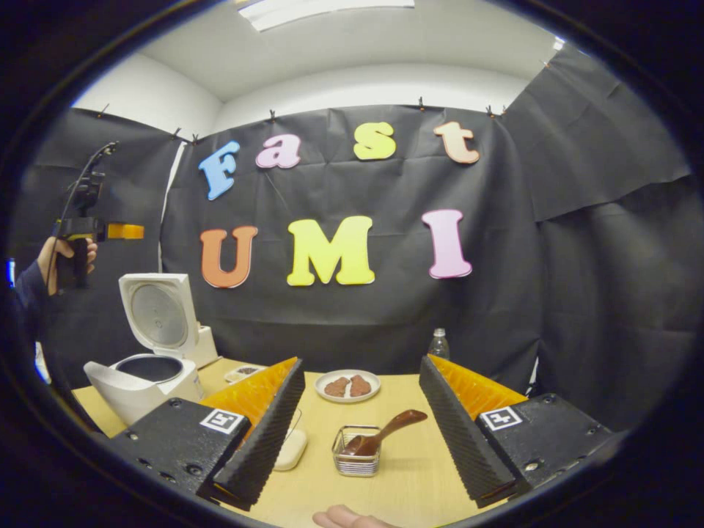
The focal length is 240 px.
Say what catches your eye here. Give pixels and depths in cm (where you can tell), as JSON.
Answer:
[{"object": "plate", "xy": [347, 386], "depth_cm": 66.7}, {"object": "water bottle", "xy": [438, 343]}, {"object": "wooden spoon", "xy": [386, 434], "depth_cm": 27.8}, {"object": "desk", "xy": [414, 469]}, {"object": "chopstick holder", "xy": [356, 460]}, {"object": "cooker", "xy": [144, 367]}]

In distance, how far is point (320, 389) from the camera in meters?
0.64

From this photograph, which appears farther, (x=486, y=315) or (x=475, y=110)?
(x=475, y=110)

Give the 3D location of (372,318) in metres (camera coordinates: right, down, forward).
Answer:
(0.080, 0.240, 0.890)

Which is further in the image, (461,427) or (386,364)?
(386,364)

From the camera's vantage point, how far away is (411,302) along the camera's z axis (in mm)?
872

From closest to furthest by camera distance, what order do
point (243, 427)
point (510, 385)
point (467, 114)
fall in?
1. point (243, 427)
2. point (510, 385)
3. point (467, 114)

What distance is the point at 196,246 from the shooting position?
1.04m

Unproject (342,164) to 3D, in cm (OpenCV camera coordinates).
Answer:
(-4.5, -52.7, 101.6)

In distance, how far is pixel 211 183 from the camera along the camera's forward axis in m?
1.08

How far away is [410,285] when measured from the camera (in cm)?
88.8

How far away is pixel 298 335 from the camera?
89.9 cm

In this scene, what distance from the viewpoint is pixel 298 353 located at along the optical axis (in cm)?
88.7

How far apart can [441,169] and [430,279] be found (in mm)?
567

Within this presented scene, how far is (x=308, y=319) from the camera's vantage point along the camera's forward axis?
0.91 metres

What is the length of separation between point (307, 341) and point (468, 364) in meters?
0.69

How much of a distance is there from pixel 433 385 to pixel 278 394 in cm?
8.9

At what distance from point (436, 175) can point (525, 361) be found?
1026 mm
